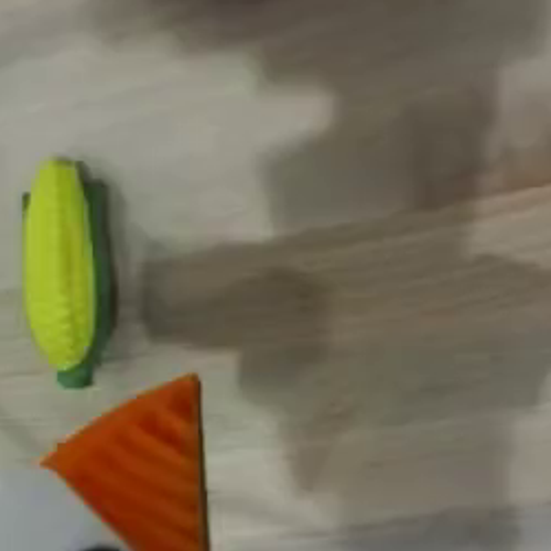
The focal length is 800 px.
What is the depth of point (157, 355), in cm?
35.8
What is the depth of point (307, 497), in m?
0.372
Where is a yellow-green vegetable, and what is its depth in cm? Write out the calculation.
Location: (62, 267)
Edges: (69, 159), (69, 386)
Size in the image = 386 - 159 = 227 px
Real size ~ 9.3 cm
Depth = focal length * real size / size in the image = 800 * 9.3 / 227 = 32.8 cm
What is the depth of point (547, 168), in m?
0.318
